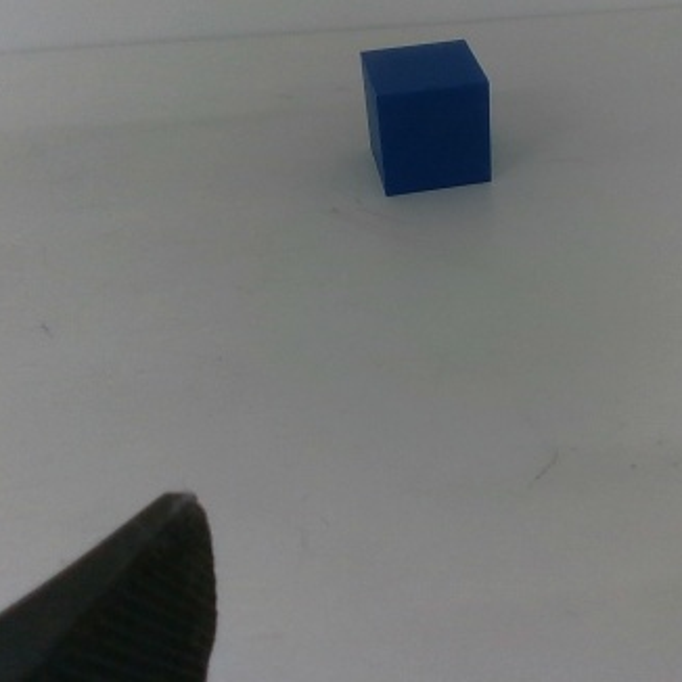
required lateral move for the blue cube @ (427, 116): left
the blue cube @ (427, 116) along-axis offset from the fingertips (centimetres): 32.8
